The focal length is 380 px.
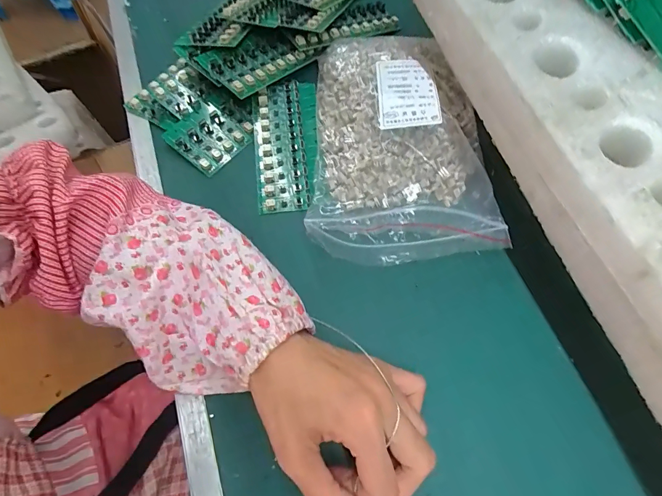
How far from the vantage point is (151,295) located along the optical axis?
0.228 meters

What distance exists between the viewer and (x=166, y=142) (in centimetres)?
35.6

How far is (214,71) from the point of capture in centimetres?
35.4

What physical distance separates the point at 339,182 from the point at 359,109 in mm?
73

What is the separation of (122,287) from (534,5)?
33.0 cm

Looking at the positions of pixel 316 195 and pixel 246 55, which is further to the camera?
pixel 246 55

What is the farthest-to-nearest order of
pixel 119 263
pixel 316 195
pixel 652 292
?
pixel 316 195
pixel 119 263
pixel 652 292

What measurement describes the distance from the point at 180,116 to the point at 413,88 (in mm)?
221

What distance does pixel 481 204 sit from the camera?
31.4cm

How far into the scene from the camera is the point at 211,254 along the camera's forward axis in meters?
0.242

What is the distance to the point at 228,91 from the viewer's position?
36.5 centimetres

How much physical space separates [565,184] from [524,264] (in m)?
0.128

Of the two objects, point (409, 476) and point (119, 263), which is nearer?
point (409, 476)

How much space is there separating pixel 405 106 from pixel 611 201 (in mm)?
174

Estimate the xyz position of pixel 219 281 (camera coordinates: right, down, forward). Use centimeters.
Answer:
(-6.8, 2.0, 22.9)

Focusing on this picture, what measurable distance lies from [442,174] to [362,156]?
0.073 meters

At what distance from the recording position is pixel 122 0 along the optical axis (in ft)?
1.504

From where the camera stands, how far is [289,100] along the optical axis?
37.0 centimetres

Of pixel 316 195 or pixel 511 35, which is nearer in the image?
pixel 511 35

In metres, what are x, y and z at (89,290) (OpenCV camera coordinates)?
(-0.151, 0.027, 0.235)

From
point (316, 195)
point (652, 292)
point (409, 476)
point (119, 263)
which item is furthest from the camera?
point (316, 195)

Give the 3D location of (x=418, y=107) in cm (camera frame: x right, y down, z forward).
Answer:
(7.4, -11.9, 31.8)

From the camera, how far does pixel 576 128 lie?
0.218 m
